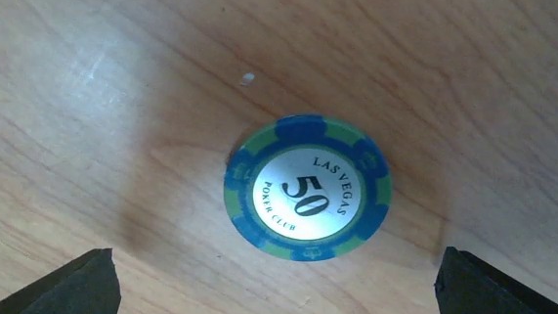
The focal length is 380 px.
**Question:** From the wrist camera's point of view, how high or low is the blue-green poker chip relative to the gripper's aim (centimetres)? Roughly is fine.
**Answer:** up 2

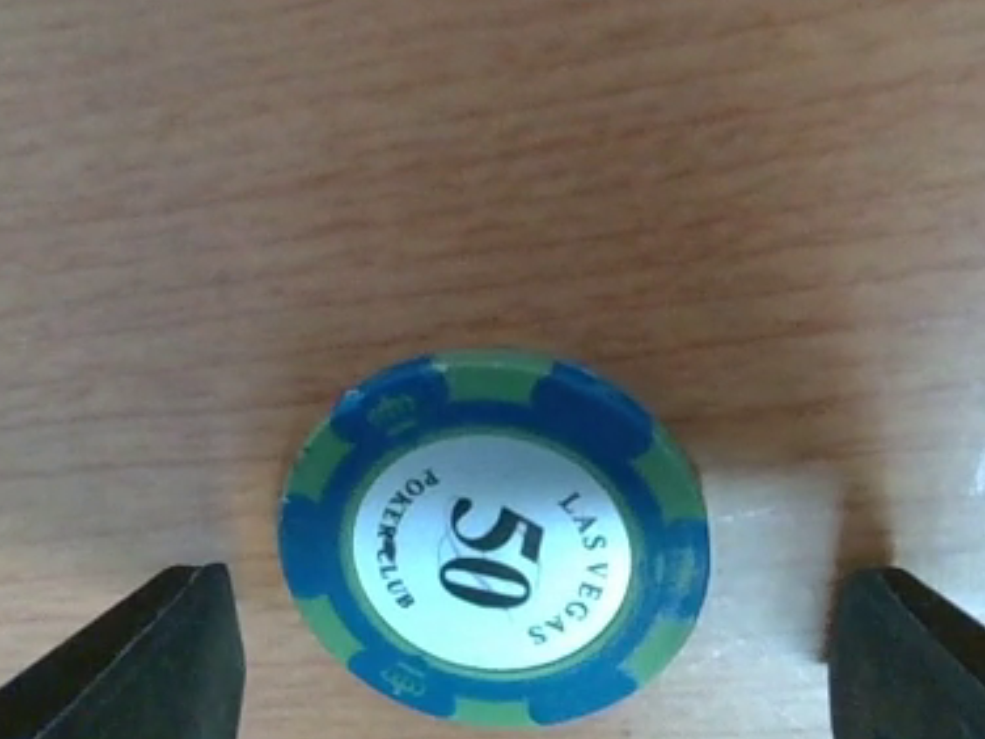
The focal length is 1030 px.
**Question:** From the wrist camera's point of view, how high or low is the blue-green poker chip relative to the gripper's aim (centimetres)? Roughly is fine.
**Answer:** up 1

